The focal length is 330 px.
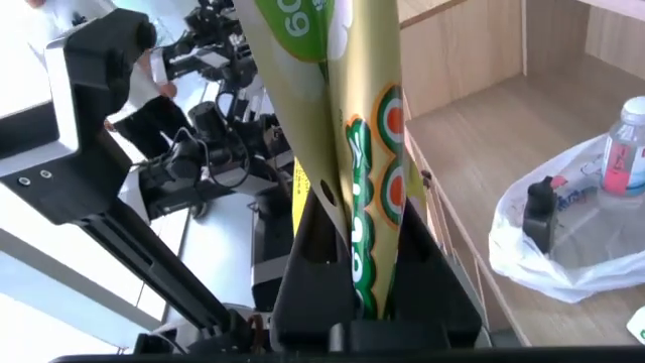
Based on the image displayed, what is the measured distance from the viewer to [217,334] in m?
0.491

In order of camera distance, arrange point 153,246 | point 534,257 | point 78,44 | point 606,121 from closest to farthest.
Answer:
point 78,44, point 153,246, point 534,257, point 606,121

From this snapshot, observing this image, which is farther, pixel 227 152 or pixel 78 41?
pixel 227 152

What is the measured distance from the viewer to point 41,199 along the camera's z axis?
0.938 ft

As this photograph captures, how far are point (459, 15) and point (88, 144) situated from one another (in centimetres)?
78.8

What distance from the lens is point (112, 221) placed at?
1.071ft

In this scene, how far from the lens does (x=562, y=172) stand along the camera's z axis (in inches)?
21.67

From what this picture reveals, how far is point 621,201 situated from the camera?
52.5cm

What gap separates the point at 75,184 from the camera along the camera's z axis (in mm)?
280

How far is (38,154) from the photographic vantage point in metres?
0.257

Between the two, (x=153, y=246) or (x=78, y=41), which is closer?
(x=78, y=41)

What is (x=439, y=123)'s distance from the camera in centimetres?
88.0

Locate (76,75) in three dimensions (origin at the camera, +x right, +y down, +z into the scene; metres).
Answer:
(-0.161, -0.068, 0.211)

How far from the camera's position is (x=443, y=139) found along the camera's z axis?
829 millimetres

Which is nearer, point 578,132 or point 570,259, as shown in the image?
point 570,259

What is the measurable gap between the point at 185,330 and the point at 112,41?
0.477 m

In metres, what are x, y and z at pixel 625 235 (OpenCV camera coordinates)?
(0.460, 0.085, 0.496)

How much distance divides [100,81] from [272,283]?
0.557 metres

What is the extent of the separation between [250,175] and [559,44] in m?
0.809

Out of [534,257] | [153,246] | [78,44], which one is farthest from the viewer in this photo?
[534,257]

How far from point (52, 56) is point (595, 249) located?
2.256ft

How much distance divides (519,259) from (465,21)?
0.567 metres

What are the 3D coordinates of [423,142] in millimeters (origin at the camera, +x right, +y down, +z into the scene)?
(261, -96, 853)
